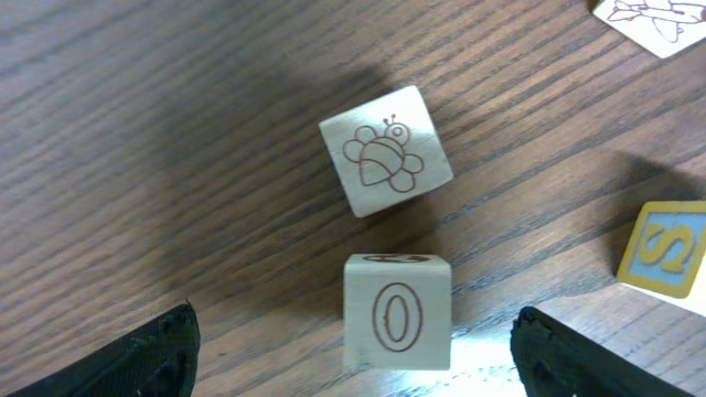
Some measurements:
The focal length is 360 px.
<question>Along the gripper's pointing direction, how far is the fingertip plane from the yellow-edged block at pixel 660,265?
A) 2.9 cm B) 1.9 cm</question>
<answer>B</answer>
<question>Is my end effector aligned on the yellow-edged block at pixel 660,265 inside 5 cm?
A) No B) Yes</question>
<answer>A</answer>
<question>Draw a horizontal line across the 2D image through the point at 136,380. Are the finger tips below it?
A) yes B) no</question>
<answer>B</answer>
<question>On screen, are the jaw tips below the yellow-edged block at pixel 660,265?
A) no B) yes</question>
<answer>B</answer>
